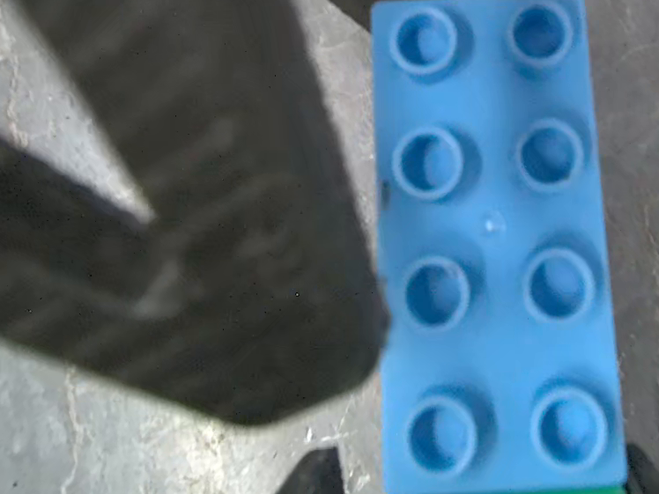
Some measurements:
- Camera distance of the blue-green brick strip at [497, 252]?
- 0.079 m
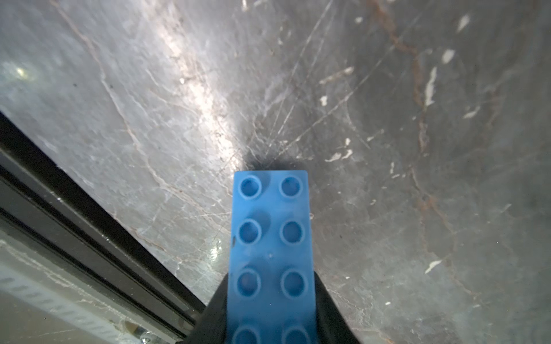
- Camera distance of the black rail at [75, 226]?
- 0.121 m
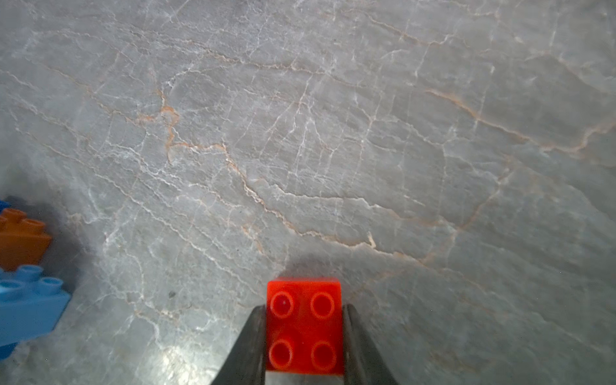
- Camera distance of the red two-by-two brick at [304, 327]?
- 0.086 m
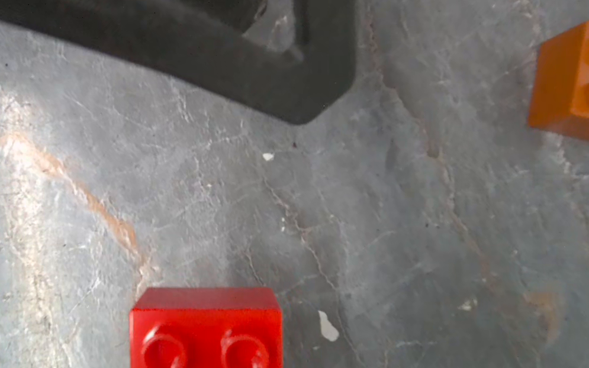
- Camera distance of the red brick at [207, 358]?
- 0.078 m
